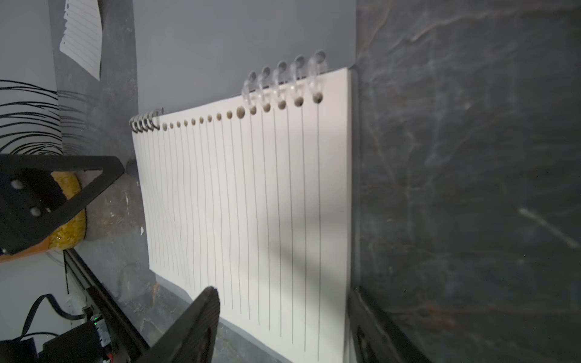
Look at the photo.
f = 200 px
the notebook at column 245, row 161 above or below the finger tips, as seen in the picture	above
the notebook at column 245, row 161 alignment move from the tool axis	left: 0.02 m / up: 0.04 m
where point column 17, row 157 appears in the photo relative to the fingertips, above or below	above
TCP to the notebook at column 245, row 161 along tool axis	0.05 m
